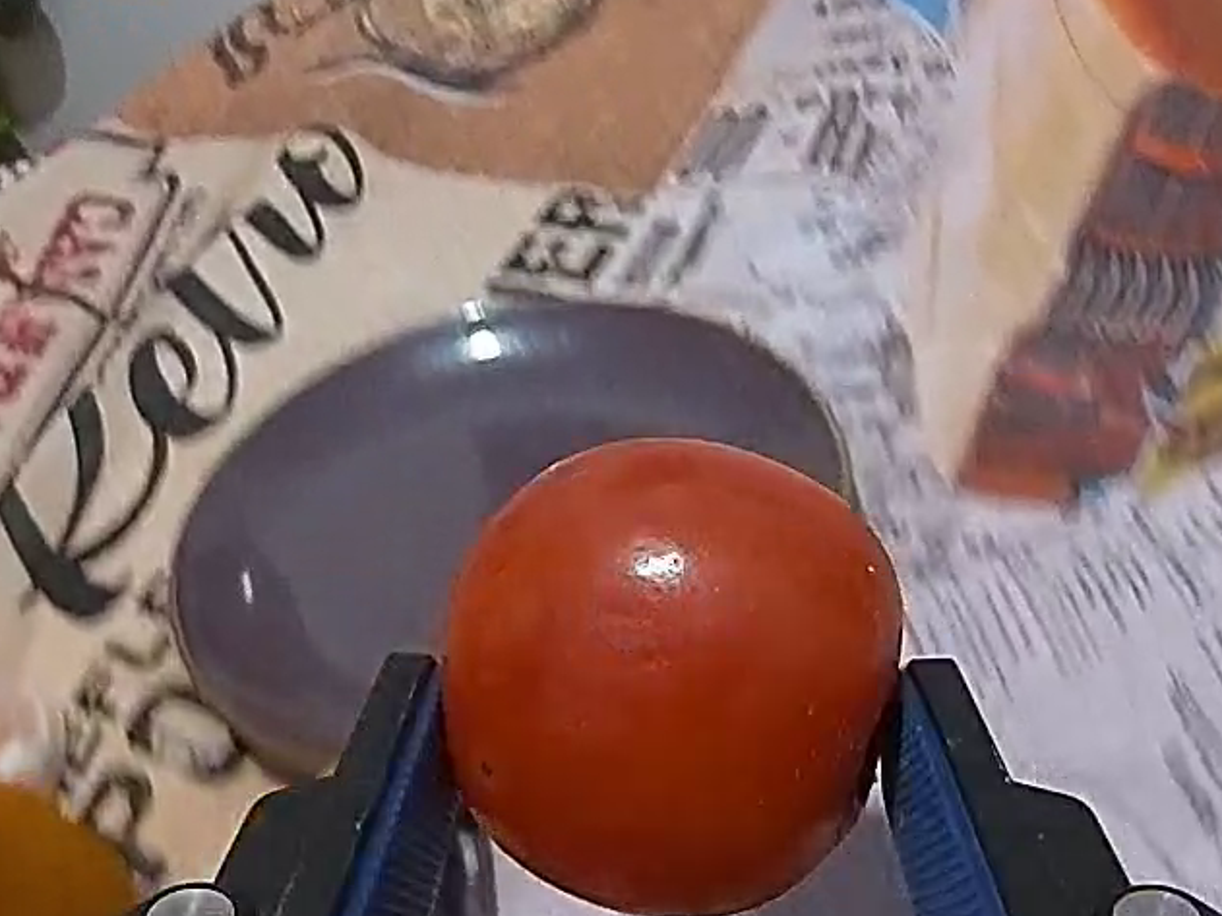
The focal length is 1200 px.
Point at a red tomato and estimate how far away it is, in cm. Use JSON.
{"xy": [669, 661], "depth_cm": 9.8}
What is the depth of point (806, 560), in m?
0.10
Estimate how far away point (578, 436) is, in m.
0.37
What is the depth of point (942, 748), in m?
0.10
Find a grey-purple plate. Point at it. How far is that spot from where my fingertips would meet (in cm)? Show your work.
Where the fingertips would meet: pixel (668, 732), depth ≈ 12.9 cm
Grey-purple plate: pixel (324, 539), depth ≈ 34.7 cm
Ahead = object depth - fingertip depth = 34.7 - 12.9 = 21.8 cm
Right of the fingertips ≈ -10.1 cm
Down from the fingertips ≈ 0.5 cm
Total distance = sqrt(ahead^2 + right^2 + down^2) = sqrt(21.8^2 + (-10.1)^2 + 0.5^2) = 24.0 cm
